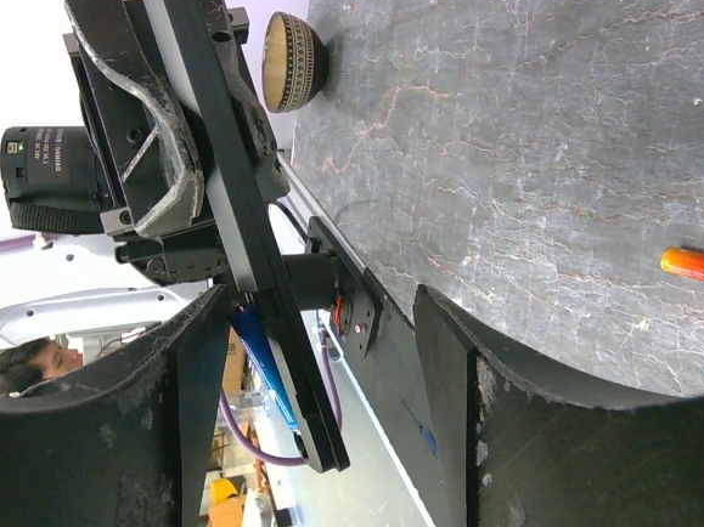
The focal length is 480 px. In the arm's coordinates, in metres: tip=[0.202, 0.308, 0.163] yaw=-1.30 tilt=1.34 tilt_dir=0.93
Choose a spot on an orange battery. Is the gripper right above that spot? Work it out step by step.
Orange battery: at (683, 262)
Where the gripper would land: (651, 275)
Error right in the picture ≈ 0.020 m
Error up in the picture ≈ 0.007 m
Picture right, in the arm's axes = (cos(yaw), sin(yaw)) = (cos(-1.30), sin(-1.30)) = (0.267, -0.964)
Picture up, in the arm's axes = (-sin(yaw), cos(yaw)) = (0.964, 0.267)
Move = error right · picture right + error up · picture up = 0.020 · (0.267, -0.964) + 0.007 · (0.964, 0.267) = (0.012, -0.017) m
Goal = tip + move = (0.202, 0.308) + (0.012, -0.017) = (0.214, 0.291) m
Distance to move = √(0.012² + (-0.017)²) = 0.021 m
Lined up (within 0.02 m)? 0.021 ≥ 0.02, so no
